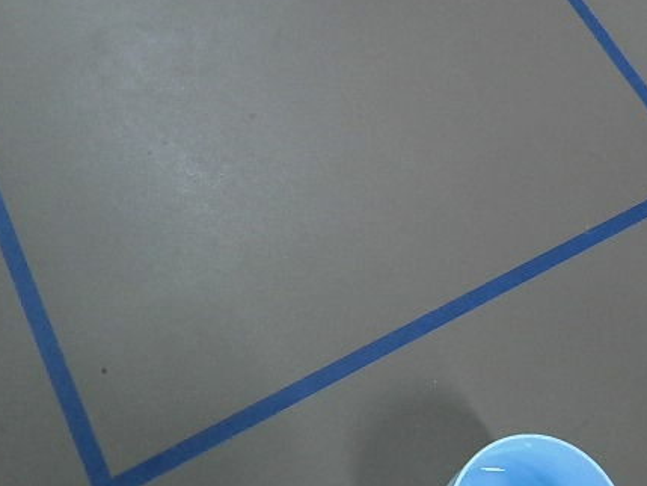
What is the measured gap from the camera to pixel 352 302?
1.291ft

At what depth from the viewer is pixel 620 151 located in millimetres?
440

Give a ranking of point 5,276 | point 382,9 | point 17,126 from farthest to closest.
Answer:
1. point 382,9
2. point 17,126
3. point 5,276

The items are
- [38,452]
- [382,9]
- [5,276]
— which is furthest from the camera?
[382,9]

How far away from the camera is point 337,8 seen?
0.467m

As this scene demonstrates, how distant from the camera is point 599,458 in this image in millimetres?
369

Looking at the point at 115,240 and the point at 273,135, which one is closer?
the point at 115,240

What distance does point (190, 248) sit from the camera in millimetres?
401

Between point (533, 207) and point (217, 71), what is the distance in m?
0.214

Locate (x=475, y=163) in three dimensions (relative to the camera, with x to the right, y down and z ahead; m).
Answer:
(0.095, -0.050, 0.430)

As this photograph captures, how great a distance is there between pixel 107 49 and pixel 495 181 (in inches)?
10.09

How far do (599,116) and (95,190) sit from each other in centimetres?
32.0

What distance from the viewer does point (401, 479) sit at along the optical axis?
36.1 cm

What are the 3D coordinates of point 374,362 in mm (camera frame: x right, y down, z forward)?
(28, 66, 382)

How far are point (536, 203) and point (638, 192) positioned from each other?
6.9cm

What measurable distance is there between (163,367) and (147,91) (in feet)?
0.564

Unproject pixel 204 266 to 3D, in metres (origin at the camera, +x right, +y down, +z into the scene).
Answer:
(-0.067, 0.013, 0.397)

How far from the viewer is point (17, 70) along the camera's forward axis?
0.437 metres

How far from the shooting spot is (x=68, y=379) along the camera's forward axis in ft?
1.220

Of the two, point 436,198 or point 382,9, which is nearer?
point 436,198

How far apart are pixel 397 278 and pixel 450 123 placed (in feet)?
0.366

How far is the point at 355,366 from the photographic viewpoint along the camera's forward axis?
38.1 cm

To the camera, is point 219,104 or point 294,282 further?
point 219,104
